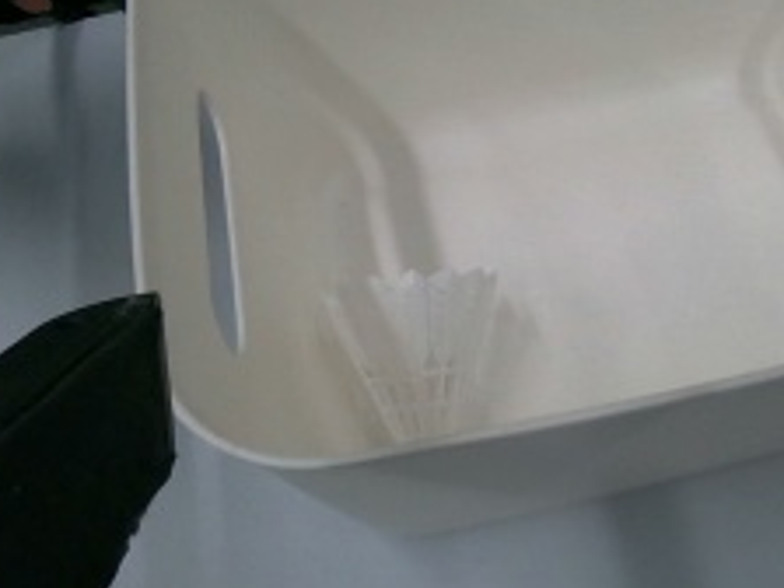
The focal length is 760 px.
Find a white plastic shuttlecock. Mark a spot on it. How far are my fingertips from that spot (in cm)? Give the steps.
Where the fingertips would meet: pixel (524, 306), depth ≈ 11.2 cm
White plastic shuttlecock: pixel (411, 323), depth ≈ 28.2 cm
Forward = object depth - fingertip depth = 28.2 - 11.2 = 17.0 cm
Right of the fingertips ≈ -2.8 cm
Down from the fingertips ≈ 1.6 cm
Total distance = √(forward² + right² + down²) = √(17.0² + (-2.8)² + 1.6²) = 17.3 cm
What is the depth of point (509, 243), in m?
0.314
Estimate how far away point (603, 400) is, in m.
0.283
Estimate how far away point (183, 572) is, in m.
0.269
